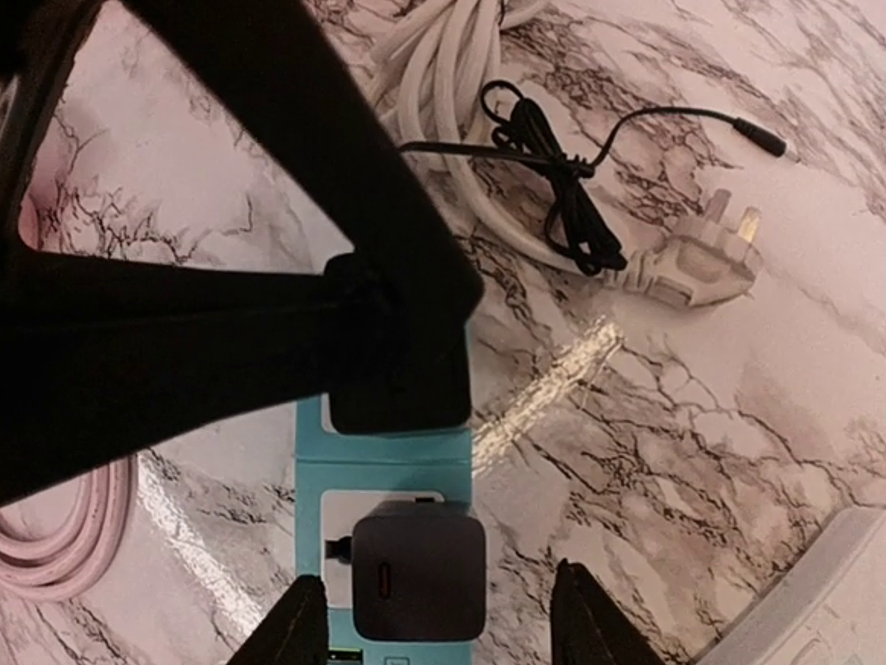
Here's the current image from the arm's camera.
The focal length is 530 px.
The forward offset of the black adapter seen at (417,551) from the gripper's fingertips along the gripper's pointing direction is 10 millimeters.
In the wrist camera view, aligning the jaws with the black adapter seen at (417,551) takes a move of 3 millimeters left and 3 millimeters up.
